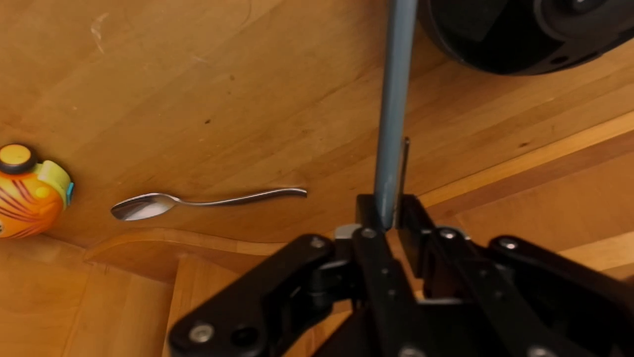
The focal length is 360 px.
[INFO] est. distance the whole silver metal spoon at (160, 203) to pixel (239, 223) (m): 0.10
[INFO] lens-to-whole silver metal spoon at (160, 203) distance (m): 0.40
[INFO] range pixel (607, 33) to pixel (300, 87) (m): 0.20
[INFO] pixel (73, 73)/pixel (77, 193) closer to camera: pixel (73, 73)
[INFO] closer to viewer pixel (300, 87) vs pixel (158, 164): pixel (300, 87)
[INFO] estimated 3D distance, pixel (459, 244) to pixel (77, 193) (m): 0.41
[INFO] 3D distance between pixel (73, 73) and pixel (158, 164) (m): 0.11
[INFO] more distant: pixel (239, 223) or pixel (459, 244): pixel (239, 223)
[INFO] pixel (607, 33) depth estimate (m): 0.17
